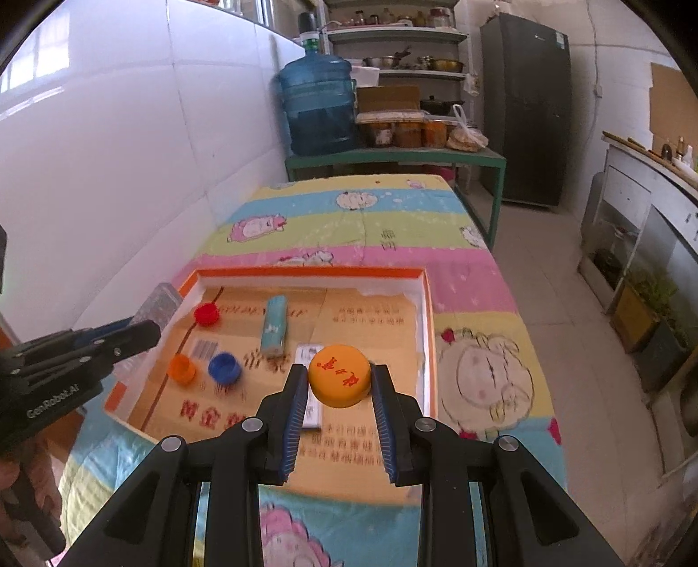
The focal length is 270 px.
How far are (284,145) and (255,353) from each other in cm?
88.4

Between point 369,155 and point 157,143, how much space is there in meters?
0.703

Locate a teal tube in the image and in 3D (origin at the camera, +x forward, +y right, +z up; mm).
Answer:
[274,326], at (259, -72, -41)

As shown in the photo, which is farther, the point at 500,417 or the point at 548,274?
the point at 548,274

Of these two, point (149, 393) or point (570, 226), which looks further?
point (570, 226)

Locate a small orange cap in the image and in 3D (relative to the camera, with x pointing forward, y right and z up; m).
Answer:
[182,369], at (0.227, -0.165, -0.083)

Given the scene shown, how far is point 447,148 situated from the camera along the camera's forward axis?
887 millimetres

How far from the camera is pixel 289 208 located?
0.551 meters

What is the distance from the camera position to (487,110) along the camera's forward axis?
5.010ft

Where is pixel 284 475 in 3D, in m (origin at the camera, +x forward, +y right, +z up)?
(0.062, -0.018, -0.054)

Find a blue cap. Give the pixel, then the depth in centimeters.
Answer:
(225,368), 22.6 centimeters

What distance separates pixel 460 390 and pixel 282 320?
0.183 metres

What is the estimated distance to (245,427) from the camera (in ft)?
0.233

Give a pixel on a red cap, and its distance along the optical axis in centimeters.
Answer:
(207, 315), 28.5 centimeters

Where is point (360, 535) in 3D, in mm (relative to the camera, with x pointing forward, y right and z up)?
(124, 9, -165)

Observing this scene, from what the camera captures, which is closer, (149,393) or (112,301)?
(149,393)

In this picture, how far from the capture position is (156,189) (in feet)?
1.159

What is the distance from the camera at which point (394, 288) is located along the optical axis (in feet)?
0.987

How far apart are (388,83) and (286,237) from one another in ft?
6.367

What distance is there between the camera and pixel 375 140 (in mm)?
912

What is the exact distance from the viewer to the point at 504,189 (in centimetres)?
167.8
